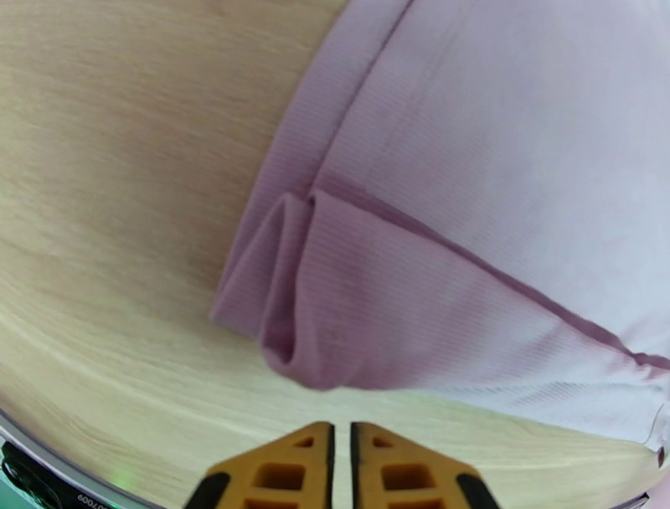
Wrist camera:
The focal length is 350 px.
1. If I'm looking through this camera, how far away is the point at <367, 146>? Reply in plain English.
The distance between the lens and the point at <367, 146> is 98 millimeters.
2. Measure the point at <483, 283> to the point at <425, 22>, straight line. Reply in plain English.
Going straight from the point at <483, 283> to the point at <425, 22> covers 88 millimeters.
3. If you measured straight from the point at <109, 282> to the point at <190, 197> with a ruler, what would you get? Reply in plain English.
In the real scene, the point at <109, 282> and the point at <190, 197> are separated by 44 millimeters, point to point.
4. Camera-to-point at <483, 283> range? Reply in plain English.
The point at <483, 283> is at a depth of 112 millimeters.
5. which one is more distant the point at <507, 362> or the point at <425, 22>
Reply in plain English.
For the point at <507, 362> versus the point at <425, 22>, the deeper object is the point at <507, 362>.
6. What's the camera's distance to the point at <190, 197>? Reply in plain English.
From the lens, the point at <190, 197> is about 97 millimeters away.
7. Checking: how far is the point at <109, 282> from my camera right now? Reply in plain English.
The z-distance from the camera to the point at <109, 282> is 101 millimeters.
